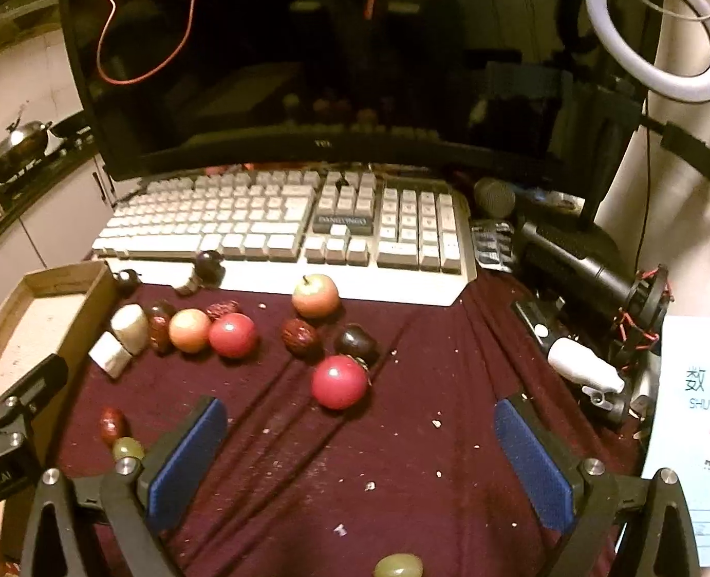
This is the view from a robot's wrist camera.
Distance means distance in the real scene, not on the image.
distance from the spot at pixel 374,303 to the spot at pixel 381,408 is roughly 0.092 meters
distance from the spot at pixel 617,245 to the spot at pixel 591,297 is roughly 0.148 meters
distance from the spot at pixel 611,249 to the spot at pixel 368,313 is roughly 0.252 meters
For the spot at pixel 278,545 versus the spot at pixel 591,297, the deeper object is the spot at pixel 591,297.
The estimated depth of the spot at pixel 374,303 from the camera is 0.255 meters.
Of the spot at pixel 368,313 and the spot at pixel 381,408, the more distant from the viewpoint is the spot at pixel 368,313.
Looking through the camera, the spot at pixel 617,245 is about 0.264 meters away.
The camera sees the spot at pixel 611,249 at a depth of 0.239 meters.
